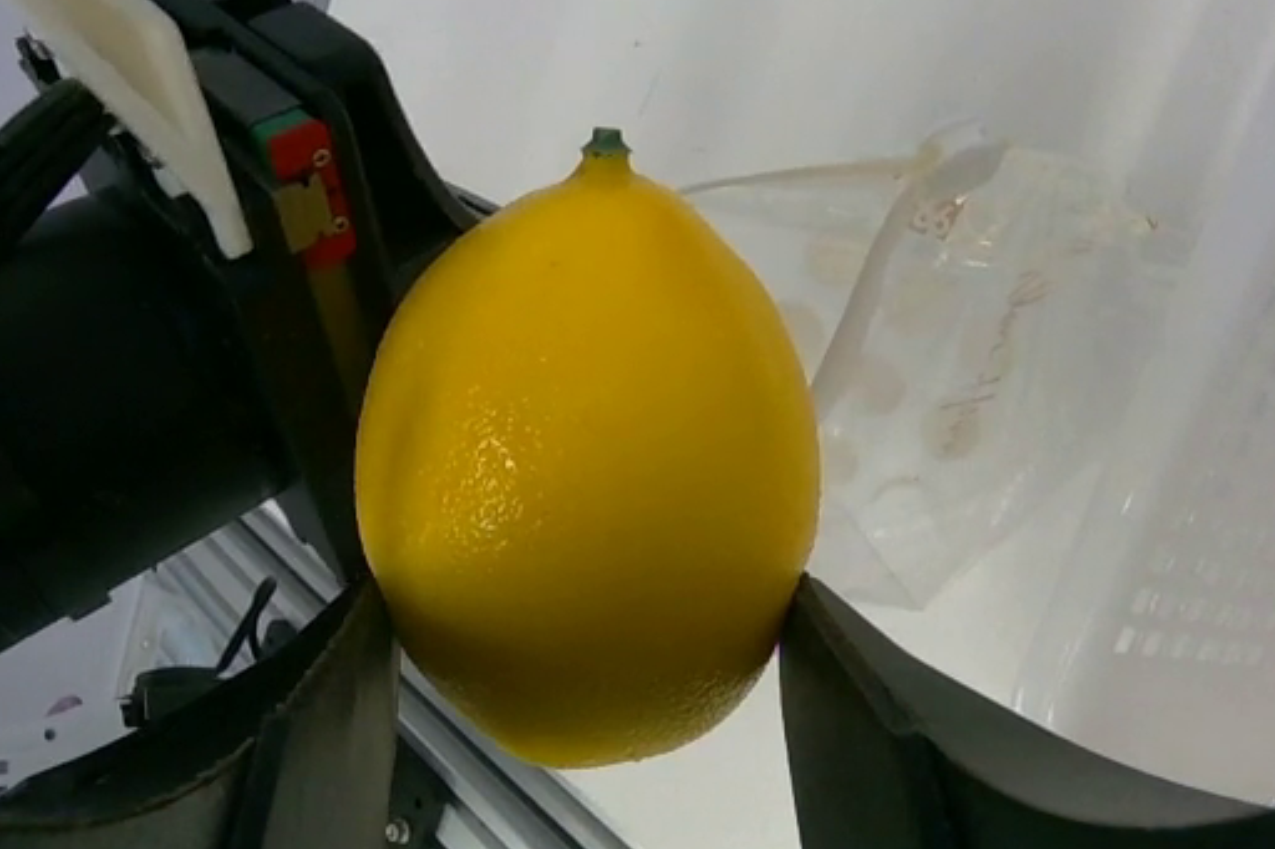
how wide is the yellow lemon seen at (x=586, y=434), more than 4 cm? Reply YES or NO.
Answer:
YES.
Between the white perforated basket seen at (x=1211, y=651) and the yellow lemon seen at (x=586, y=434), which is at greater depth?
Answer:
Farther: the white perforated basket
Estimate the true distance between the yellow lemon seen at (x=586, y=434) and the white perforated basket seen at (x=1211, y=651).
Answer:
roughly 8.8 in
